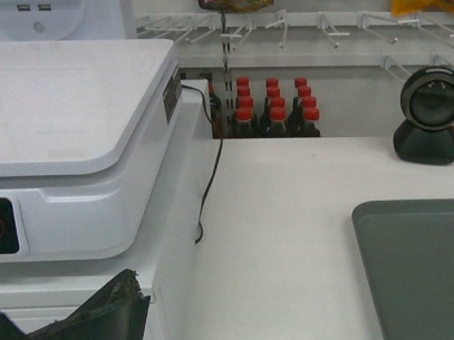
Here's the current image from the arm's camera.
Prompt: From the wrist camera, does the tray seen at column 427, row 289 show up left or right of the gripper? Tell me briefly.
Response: Right, that's it.

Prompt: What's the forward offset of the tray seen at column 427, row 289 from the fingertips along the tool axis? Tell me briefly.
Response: 24.1 cm ahead.

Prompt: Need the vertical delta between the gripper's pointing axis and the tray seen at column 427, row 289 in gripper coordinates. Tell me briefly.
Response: 24.3 cm down relative to the gripper axis.

